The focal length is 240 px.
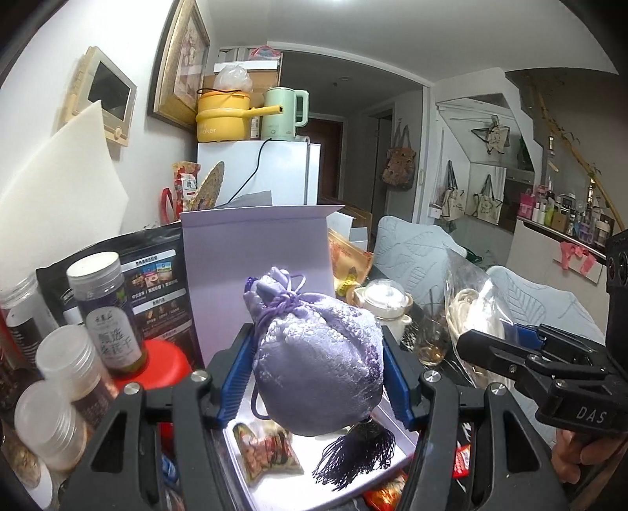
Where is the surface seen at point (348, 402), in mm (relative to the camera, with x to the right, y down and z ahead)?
(14, 52, 82)

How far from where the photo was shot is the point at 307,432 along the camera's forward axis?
0.269 ft

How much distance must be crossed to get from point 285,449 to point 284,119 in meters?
1.045

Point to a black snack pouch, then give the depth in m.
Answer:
(153, 275), 0.262 m

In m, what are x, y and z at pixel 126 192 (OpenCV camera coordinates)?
(-0.453, -0.180, 0.439)

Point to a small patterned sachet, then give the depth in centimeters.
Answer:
(267, 452), 22.1 centimeters

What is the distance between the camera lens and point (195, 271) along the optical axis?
0.300 meters

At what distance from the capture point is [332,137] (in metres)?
3.541

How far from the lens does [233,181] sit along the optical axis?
89.3 cm

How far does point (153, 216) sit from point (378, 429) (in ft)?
2.541

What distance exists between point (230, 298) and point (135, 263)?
14.1cm

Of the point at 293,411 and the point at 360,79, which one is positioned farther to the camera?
the point at 360,79

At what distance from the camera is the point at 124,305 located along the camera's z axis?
0.553 feet

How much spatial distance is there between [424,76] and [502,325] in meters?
2.215

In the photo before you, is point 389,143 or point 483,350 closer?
point 483,350

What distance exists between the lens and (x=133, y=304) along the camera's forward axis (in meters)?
0.237

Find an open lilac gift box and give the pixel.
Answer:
(344, 495)

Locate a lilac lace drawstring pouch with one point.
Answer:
(318, 362)

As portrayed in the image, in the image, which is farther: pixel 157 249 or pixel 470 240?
pixel 470 240

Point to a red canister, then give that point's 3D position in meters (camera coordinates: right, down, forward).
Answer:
(157, 362), at (-0.169, 0.105, 0.208)

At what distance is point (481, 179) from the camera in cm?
191.9

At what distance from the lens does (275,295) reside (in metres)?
0.100
